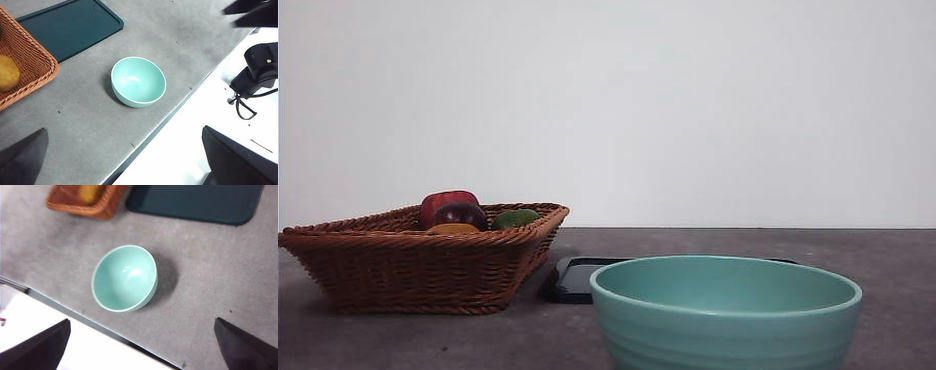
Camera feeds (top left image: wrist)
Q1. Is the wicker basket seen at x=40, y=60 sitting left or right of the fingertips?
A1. left

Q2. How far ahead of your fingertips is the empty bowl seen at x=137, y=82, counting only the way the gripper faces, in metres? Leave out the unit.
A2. 0.375

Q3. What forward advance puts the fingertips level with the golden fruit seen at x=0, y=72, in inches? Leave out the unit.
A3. 10.5

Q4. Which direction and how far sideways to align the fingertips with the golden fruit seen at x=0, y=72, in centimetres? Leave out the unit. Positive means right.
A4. -22.2

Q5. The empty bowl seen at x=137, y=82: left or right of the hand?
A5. right

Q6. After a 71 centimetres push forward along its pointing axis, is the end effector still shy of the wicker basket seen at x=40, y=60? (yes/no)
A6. No.

